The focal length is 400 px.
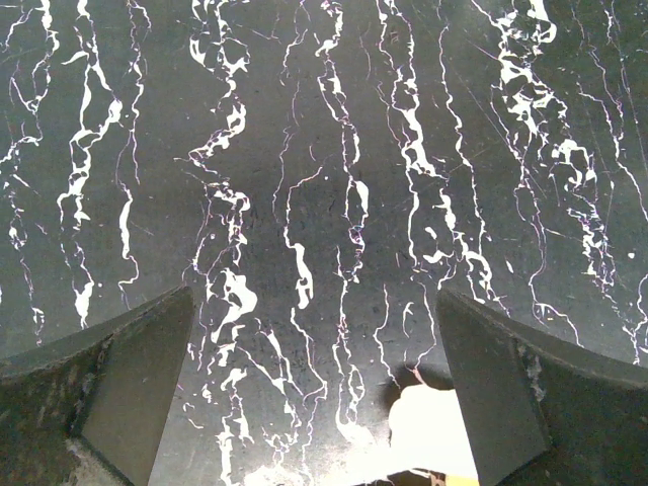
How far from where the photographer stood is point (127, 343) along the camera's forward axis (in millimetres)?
99

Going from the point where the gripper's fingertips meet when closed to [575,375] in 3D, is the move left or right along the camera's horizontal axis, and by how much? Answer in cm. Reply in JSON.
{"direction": "right", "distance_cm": 4.7}

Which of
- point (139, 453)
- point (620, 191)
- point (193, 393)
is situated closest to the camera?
point (139, 453)

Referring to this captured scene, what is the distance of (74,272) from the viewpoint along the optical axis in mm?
322

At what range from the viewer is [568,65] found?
34.9cm

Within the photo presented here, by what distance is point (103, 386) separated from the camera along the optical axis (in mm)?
88

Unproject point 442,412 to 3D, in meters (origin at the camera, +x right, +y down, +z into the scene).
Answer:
(0.091, 0.120, 0.285)

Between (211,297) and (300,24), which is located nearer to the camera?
(211,297)

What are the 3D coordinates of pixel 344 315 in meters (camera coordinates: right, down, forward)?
(0.023, 0.055, 0.317)

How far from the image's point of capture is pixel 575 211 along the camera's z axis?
0.330 metres

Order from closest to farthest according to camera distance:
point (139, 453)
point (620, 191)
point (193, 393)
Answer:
point (139, 453)
point (193, 393)
point (620, 191)

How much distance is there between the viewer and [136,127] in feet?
1.116

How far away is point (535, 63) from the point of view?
0.349 m

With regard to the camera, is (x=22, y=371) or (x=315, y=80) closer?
(x=22, y=371)

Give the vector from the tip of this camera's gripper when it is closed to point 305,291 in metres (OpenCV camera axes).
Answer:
(-0.008, 0.017, 0.171)

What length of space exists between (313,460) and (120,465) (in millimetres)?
237

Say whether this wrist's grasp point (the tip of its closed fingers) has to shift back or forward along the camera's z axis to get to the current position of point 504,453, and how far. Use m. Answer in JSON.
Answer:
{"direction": "back", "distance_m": 0.054}

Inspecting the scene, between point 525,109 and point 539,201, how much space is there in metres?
0.083

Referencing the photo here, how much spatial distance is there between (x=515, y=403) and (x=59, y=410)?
95 mm

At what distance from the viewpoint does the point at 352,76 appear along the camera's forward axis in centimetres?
34.7

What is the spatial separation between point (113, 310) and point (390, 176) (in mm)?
251

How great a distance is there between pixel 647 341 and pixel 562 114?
0.655 feet

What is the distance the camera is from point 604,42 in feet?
1.156

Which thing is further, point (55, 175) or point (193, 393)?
point (55, 175)

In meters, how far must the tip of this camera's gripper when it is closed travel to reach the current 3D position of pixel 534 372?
0.082

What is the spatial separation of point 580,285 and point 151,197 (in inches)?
14.22

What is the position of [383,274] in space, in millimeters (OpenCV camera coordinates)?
(54, 23, 322)
